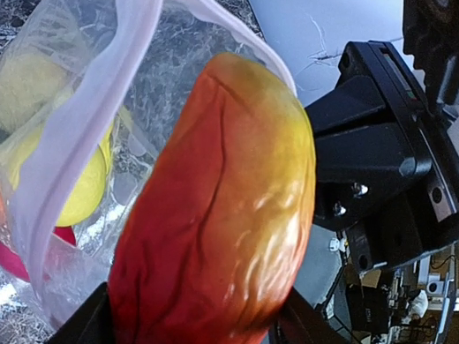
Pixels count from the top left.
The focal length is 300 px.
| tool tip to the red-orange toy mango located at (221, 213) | 4.4 centimeters |
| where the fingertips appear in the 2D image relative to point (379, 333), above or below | above |
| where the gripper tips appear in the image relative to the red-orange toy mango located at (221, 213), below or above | below |
